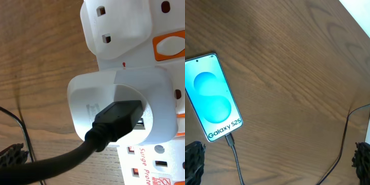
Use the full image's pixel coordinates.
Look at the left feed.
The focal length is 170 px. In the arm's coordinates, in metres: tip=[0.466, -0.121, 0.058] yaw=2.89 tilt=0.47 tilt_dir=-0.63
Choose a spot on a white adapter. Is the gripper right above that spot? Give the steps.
White adapter: at (142, 88)
Going straight down, the gripper lands at: (131, 112)
Offset right in the picture ≈ 0.020 m
Offset up in the picture ≈ 0.038 m
Picture right, in the arm's axes = (cos(yaw), sin(yaw)) = (cos(2.89), sin(2.89)) = (-0.969, 0.249)
Picture up, in the arm's axes = (-sin(yaw), cos(yaw)) = (-0.249, -0.969)
Move = offset right · picture right + offset up · picture up = 0.020 · (-0.969, 0.249) + 0.038 · (-0.249, -0.969) = (-0.029, -0.032) m
New position = tip + move = (0.466, -0.121) + (-0.029, -0.032) = (0.437, -0.153) m
Distance to move = √((-0.029)² + (-0.032)²) = 0.043 m
Lined up (within 0.02 m)? 0.043 ≥ 0.02, so no
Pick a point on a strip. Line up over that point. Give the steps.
Strip: at (168, 159)
Going straight down, the gripper lands at: (131, 112)
Offset right in the picture ≈ 0.037 m
Offset up in the picture ≈ -0.022 m
Picture right, in the arm's axes = (cos(yaw), sin(yaw)) = (cos(2.89), sin(2.89)) = (-0.969, 0.249)
Picture up, in the arm's axes = (-sin(yaw), cos(yaw)) = (-0.249, -0.969)
Move = offset right · picture right + offset up · picture up = 0.037 · (-0.969, 0.249) + (-0.022) · (-0.249, -0.969) = (-0.030, 0.031) m
New position = tip + move = (0.466, -0.121) + (-0.030, 0.031) = (0.436, -0.090) m
Distance to move = √((-0.030)² + 0.031²) = 0.043 m
Lined up already (within 0.02 m)? 0.043 ≥ 0.02, so no
